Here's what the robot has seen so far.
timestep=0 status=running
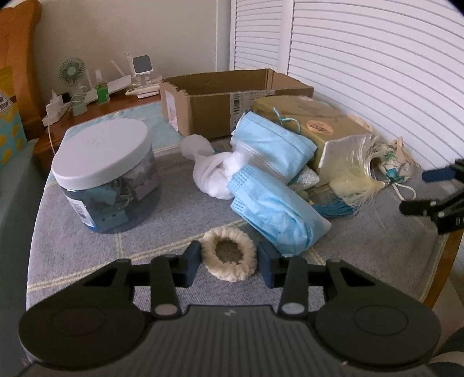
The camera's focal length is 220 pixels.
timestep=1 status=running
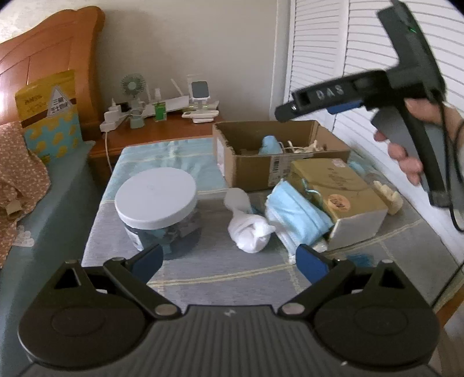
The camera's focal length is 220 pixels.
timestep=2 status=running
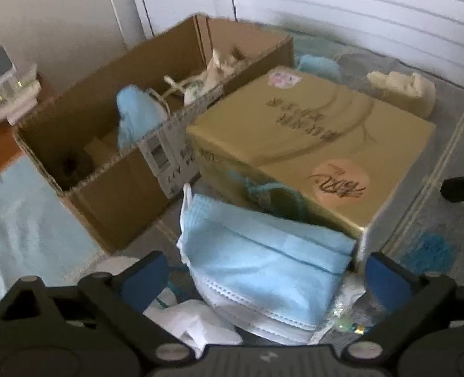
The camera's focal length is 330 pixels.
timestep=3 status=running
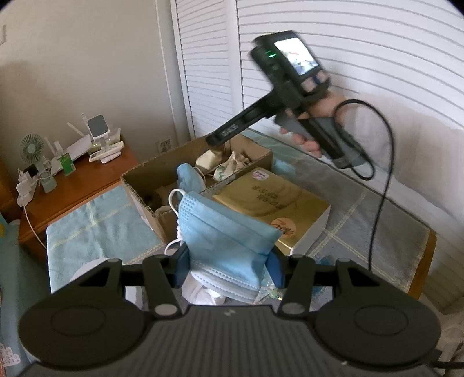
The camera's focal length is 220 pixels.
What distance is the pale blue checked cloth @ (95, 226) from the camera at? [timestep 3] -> 34.4 centimetres.
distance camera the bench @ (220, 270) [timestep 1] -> 23.7 centimetres.
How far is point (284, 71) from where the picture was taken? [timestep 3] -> 17.6 centimetres.
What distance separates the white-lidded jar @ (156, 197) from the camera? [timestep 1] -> 22.8 centimetres.
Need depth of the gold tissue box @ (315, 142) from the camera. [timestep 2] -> 17.5 centimetres.
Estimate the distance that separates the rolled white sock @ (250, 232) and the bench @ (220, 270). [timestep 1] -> 5.5 centimetres.
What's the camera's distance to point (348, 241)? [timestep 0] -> 17.2 centimetres.
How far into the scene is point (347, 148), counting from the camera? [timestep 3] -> 22.0 centimetres.
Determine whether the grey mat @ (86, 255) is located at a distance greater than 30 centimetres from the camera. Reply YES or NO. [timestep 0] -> NO.
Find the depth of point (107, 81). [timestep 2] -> 29.2 centimetres.
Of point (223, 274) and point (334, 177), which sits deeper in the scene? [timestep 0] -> Point (334, 177).
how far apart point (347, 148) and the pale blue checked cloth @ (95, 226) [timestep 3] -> 41.8 centimetres.
